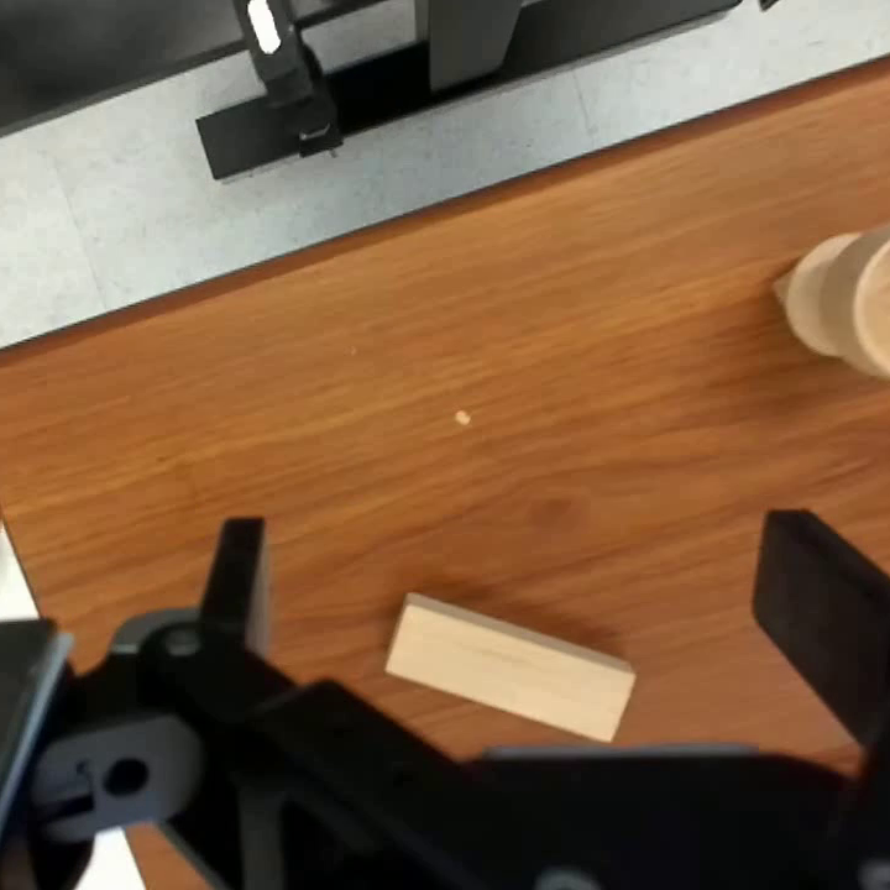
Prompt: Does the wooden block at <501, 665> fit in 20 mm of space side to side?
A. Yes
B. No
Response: B

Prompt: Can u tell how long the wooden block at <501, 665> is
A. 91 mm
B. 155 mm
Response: A

